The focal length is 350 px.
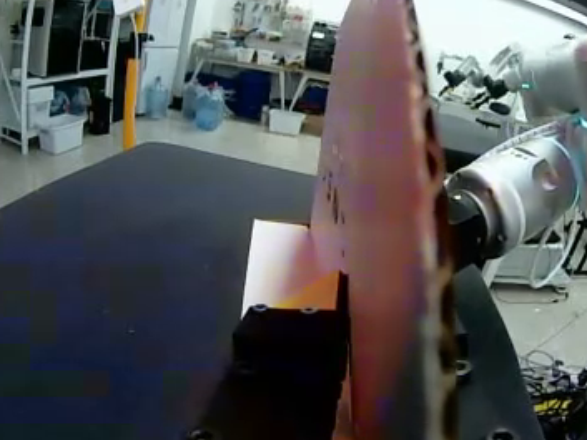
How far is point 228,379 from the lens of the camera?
26.6 centimetres

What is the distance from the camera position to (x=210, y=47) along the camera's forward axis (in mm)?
4205

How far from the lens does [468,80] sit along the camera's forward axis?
6.017 feet

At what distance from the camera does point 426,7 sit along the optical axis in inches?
151.48

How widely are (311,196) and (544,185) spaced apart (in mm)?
412

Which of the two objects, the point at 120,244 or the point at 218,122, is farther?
the point at 218,122

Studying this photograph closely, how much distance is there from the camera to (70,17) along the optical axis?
2.271 meters

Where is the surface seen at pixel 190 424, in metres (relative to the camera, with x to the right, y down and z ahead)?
(-0.081, 0.155, 0.223)

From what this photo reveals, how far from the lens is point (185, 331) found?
1.012 ft

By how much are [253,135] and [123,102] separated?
159.7 centimetres

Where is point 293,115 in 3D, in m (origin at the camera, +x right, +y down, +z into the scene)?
(-0.014, -1.229, 4.019)

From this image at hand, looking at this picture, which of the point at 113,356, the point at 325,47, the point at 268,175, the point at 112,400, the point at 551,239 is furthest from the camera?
the point at 325,47

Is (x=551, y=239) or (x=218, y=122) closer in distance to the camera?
(x=551, y=239)

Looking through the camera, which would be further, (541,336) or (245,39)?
(245,39)

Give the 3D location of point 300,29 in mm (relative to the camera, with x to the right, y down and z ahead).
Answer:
(26, -2582, 4283)

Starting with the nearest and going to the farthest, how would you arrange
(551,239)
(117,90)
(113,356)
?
1. (113,356)
2. (551,239)
3. (117,90)

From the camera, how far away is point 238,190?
0.611 meters

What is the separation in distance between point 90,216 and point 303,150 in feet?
10.905

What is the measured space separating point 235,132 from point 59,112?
6.513 feet

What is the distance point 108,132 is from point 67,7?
1.321m

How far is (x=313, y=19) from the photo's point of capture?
4199mm

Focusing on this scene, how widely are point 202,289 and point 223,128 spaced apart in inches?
150.20

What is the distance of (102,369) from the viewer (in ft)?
0.801
